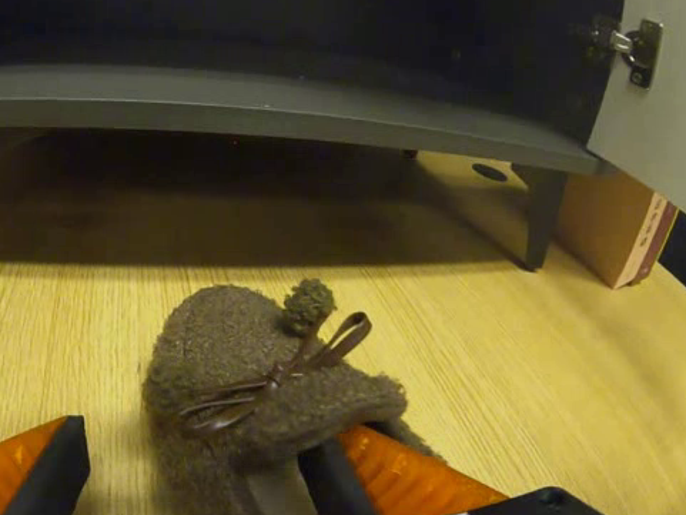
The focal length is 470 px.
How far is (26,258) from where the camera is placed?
9.05 inches

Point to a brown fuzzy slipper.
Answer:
(253, 390)

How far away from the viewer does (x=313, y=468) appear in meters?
0.132

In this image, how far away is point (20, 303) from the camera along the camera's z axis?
203 millimetres

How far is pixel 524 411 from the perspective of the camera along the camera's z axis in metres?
0.253

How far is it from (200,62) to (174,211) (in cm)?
12.7

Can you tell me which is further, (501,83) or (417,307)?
(501,83)

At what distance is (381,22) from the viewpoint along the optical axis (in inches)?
18.08

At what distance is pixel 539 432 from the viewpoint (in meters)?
0.241

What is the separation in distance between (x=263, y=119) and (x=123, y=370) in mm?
162

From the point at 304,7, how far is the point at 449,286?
344 mm

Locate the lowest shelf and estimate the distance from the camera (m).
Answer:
(253, 111), 0.218 m

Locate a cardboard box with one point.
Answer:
(615, 224)

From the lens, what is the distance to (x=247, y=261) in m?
0.295

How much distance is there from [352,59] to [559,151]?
23.3 centimetres

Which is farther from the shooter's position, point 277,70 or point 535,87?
point 535,87

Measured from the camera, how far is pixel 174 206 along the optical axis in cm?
31.7

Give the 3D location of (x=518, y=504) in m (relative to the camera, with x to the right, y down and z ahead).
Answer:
(0.048, 0.065, 0.089)

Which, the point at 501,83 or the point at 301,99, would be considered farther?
the point at 501,83

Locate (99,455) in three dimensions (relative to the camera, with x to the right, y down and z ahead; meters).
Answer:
(-0.095, 0.100, 0.158)
